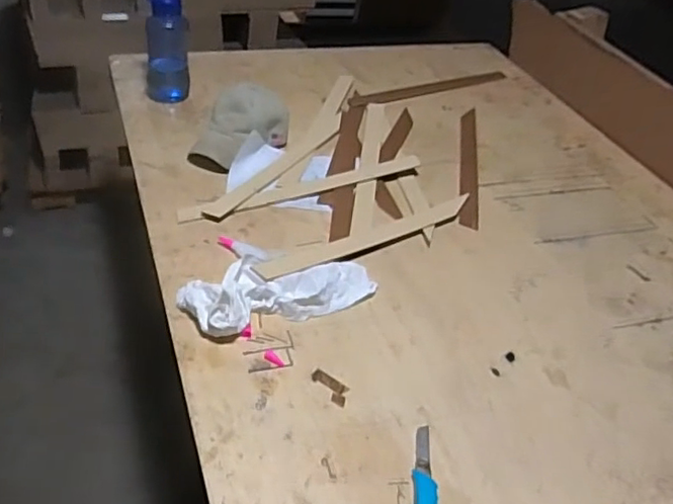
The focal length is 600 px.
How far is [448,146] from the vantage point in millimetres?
1547

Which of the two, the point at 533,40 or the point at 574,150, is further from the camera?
the point at 533,40

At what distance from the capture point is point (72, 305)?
6.947ft

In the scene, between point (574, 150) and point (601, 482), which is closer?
point (601, 482)

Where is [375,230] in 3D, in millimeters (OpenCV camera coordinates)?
(68, -39, 1219)

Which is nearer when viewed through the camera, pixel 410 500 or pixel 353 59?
pixel 410 500

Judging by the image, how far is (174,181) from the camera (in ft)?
4.08

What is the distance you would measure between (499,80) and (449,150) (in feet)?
1.53

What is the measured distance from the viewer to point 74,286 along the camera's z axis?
85.11 inches

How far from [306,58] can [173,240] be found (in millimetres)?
898

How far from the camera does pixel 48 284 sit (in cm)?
215.8

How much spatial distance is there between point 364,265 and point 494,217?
34.0 cm

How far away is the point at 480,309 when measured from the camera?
3.733ft

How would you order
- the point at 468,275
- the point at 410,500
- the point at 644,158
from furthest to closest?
the point at 644,158 → the point at 468,275 → the point at 410,500

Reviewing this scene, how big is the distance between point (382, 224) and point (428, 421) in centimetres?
45.9

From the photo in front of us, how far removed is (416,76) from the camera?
5.998 ft

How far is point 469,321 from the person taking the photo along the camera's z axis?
1104mm

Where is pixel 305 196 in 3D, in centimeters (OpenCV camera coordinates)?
(-7.5, -11.3, 128.7)

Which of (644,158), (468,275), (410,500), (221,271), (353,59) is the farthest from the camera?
(353,59)

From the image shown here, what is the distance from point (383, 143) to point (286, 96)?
0.996 ft

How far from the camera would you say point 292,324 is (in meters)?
0.99

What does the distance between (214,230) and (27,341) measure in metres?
1.24

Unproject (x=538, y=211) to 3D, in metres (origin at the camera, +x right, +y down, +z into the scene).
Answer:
(0.415, -0.081, 1.375)
